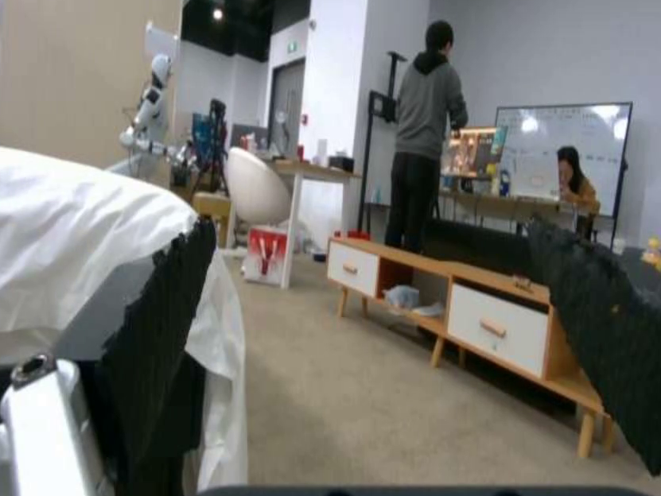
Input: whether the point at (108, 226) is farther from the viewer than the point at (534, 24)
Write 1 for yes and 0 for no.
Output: 0
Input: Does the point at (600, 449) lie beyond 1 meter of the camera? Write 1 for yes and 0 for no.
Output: 1
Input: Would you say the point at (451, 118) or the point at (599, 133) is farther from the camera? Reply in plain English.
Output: When the point at (451, 118) and the point at (599, 133) are compared by camera distance, the farther is the point at (599, 133).
